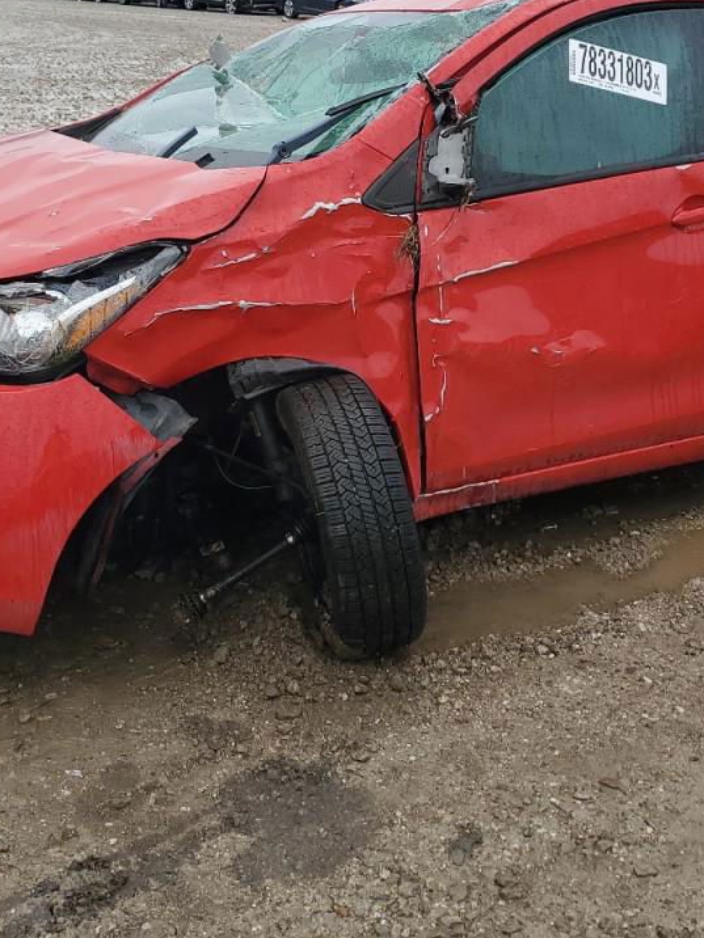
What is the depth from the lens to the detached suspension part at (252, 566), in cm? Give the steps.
Edge pixels: (190, 612), (301, 528)
Actual size across the view ≈ 35.3 cm
Size in pixels = √((301 - 190)² + (612 - 528)²) = 139 px
Focal length ≈ 1250 px
Depth = focal length · actual size / size in pixels = 1250 · 35.3 / 139 = 317.4 cm
